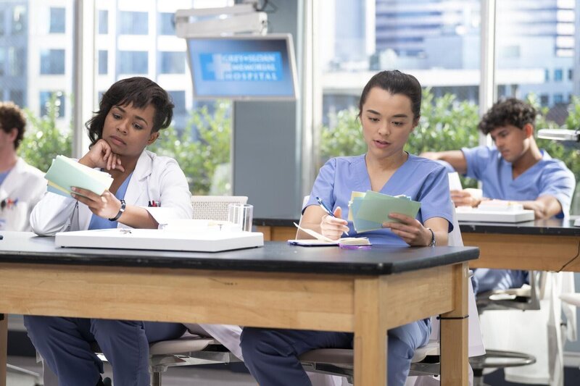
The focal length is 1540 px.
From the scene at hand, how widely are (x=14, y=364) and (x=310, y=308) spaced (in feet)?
17.7

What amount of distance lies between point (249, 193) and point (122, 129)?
4219 mm

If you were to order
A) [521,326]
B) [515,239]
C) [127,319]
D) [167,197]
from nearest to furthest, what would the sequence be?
[127,319] < [167,197] < [515,239] < [521,326]

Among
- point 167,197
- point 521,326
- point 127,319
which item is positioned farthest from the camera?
point 521,326

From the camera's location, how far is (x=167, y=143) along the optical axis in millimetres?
9686

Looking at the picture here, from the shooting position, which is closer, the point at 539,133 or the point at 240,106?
the point at 539,133

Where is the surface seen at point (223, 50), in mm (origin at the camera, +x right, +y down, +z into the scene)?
(-381, -820, 8843)

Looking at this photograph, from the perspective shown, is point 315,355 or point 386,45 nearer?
point 315,355

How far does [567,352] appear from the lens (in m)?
8.18

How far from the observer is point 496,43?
28.3 feet

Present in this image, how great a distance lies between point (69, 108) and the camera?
32.3 feet

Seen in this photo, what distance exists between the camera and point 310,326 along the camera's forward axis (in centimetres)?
351

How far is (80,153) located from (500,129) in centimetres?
319

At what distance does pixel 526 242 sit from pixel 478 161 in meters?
1.76

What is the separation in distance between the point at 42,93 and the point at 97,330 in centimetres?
565

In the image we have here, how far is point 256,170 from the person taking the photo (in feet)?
30.1

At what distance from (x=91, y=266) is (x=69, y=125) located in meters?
6.20

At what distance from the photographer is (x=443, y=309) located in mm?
4037

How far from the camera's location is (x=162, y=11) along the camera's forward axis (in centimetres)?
967

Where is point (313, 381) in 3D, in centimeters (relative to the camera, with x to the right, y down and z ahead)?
(7, 60, 488)

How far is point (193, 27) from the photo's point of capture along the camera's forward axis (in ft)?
29.1

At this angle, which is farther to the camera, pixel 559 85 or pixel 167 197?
pixel 559 85

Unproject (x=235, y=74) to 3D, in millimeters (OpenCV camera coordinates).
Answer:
(-310, -683, 8843)
